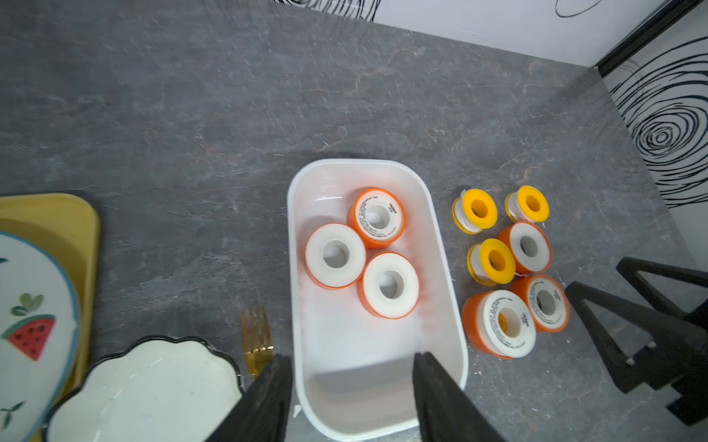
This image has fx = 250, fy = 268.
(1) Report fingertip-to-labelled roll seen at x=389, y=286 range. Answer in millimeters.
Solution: approximately 213mm
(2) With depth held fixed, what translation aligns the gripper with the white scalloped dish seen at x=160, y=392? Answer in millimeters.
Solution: left by 171mm, then down by 138mm
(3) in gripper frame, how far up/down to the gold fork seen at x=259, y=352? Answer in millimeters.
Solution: down by 137mm
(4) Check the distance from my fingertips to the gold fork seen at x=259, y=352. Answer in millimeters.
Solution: approximately 198mm
